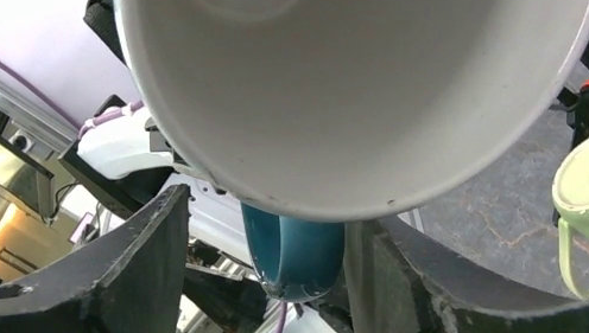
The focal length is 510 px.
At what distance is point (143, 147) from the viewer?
0.43m

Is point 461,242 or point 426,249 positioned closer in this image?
point 426,249

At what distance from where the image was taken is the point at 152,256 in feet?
0.32

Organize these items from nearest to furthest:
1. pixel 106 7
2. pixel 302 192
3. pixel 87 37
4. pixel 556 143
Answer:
pixel 302 192 < pixel 106 7 < pixel 556 143 < pixel 87 37

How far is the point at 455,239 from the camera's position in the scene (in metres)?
0.66

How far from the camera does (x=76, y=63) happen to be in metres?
0.83

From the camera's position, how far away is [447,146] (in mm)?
97

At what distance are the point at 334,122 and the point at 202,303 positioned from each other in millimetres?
1037

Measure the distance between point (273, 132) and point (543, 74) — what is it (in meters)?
0.05

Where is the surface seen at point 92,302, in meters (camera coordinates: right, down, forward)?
(-0.027, 0.018, 0.069)

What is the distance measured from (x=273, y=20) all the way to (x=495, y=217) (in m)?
0.55

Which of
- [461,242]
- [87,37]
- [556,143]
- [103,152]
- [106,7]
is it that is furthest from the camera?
[87,37]

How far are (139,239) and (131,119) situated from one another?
0.37 meters

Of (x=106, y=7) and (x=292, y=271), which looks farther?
(x=106, y=7)

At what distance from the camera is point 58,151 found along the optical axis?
33.88 inches

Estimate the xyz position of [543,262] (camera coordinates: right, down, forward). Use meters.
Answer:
(0.238, 0.091, 0.509)

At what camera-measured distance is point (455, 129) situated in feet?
0.32

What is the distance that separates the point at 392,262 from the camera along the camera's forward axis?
0.296 feet

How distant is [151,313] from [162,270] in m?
0.01

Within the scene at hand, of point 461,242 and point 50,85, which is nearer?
point 461,242

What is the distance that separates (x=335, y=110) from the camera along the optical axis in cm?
11.0

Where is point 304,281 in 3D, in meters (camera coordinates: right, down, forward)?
(0.002, 0.025, 0.115)

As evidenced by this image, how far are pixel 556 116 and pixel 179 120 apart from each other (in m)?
0.64
